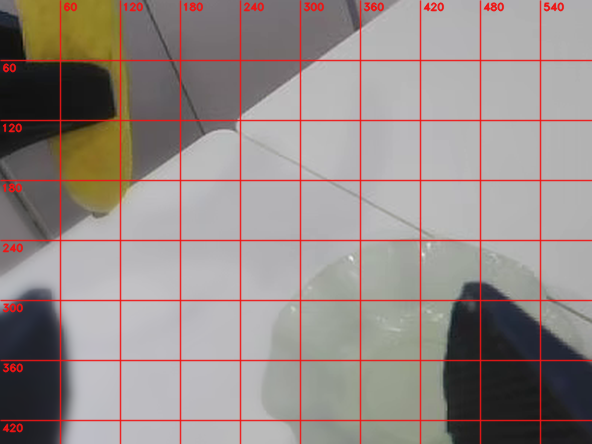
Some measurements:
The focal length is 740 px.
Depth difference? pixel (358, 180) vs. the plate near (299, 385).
20.8 centimeters

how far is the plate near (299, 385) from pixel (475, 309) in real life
50.0 centimeters

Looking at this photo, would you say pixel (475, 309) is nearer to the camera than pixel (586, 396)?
no

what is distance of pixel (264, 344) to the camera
67.4 centimeters

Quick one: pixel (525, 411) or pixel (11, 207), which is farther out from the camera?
pixel (11, 207)

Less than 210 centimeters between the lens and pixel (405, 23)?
yes

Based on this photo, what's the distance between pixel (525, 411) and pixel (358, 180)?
71.3 centimeters

